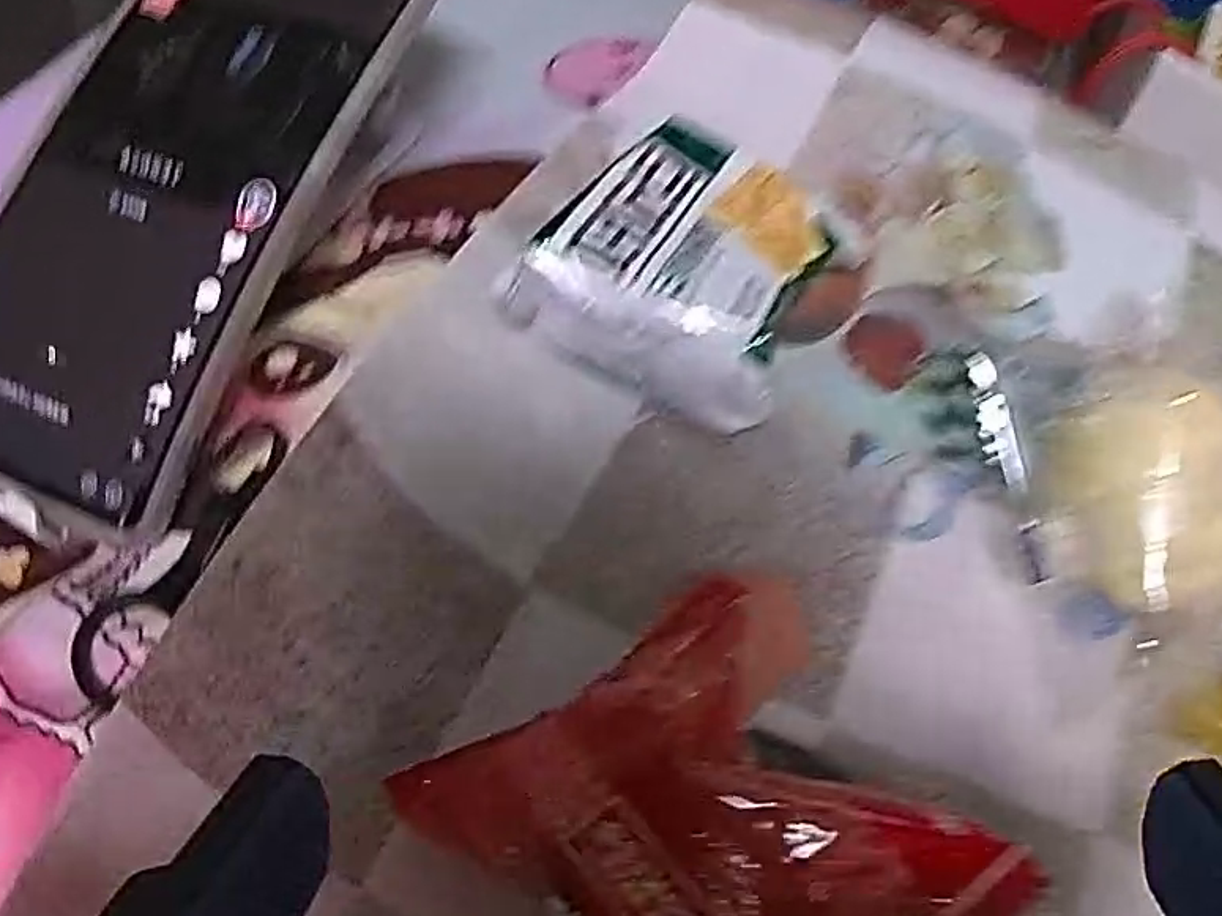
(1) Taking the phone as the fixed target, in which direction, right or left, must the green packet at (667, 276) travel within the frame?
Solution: left
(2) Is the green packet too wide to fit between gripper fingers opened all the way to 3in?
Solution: no
